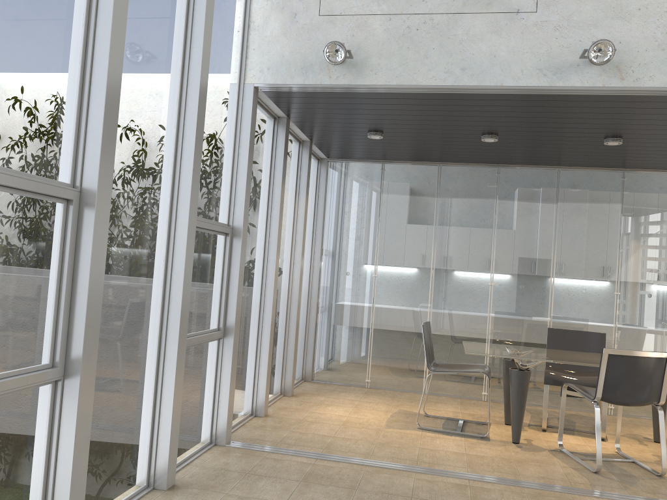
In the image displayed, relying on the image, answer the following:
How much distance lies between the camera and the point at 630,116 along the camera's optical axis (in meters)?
4.46

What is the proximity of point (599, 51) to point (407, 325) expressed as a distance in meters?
3.84

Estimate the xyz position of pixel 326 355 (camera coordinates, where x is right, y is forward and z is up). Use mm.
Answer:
(-82, 6935, -1271)

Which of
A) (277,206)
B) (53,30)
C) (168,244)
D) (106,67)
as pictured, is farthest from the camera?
(277,206)

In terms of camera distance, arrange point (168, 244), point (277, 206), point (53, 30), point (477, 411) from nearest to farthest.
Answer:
point (53, 30) → point (168, 244) → point (277, 206) → point (477, 411)

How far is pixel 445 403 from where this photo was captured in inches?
246

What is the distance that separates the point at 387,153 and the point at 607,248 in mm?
2635

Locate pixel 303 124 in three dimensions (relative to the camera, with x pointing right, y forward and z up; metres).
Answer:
(-0.29, 5.44, 1.18)

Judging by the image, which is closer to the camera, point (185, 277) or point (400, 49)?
point (185, 277)

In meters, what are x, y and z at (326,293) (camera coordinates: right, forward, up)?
(-0.09, 6.98, -0.52)

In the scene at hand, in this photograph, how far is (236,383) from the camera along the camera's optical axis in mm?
4726

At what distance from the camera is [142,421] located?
3.25 metres

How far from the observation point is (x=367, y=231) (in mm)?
6882

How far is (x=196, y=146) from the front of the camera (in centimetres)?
344

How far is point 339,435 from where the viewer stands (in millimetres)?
4742

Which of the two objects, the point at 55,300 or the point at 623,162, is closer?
the point at 55,300

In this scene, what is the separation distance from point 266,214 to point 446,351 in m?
2.83

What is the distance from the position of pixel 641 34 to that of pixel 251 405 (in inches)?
164

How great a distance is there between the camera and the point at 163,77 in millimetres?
3232

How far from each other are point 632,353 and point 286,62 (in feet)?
10.9

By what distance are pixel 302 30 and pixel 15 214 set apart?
2.75 metres

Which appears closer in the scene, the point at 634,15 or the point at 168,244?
the point at 168,244

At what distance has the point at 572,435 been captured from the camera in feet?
17.4
